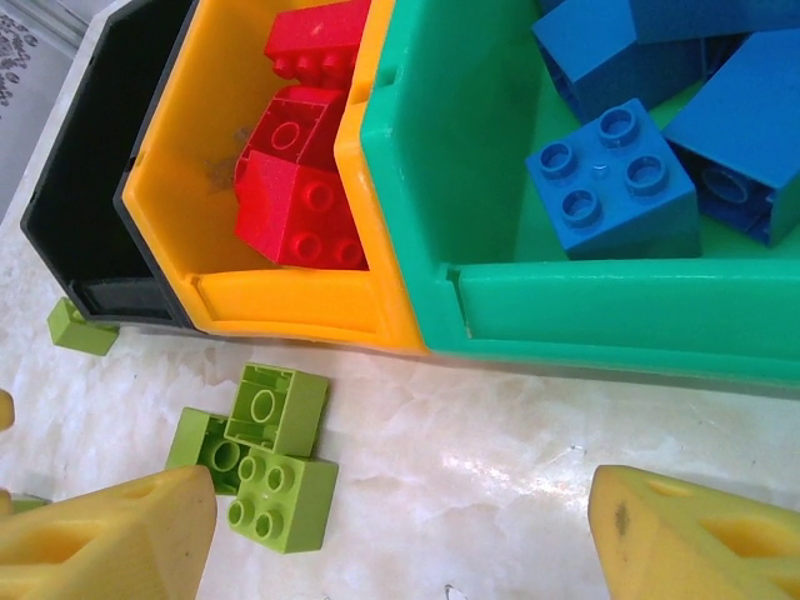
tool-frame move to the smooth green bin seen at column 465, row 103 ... right 0.018 m, up 0.063 m, forward 0.083 m
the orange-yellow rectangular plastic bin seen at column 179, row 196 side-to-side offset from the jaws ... left 0.091 m
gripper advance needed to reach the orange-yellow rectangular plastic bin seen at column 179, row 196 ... 0.132 m
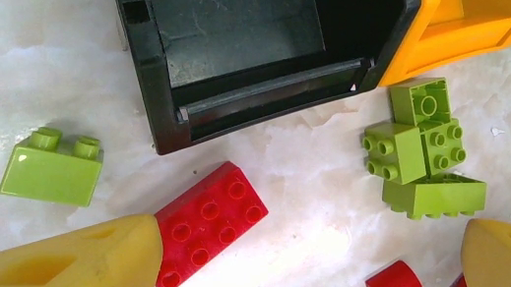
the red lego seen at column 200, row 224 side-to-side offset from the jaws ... left 0.055 m
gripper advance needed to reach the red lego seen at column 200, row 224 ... 0.074 m
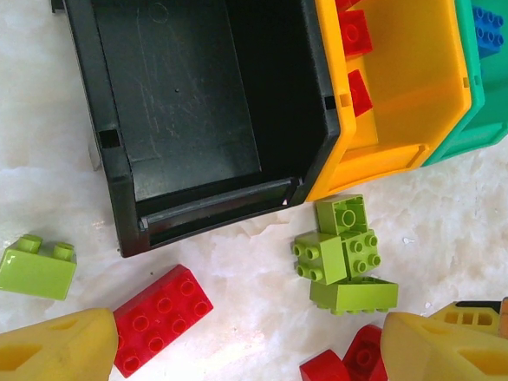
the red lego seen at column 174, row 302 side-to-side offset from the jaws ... left 0.045 m
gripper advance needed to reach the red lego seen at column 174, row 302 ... 0.089 m
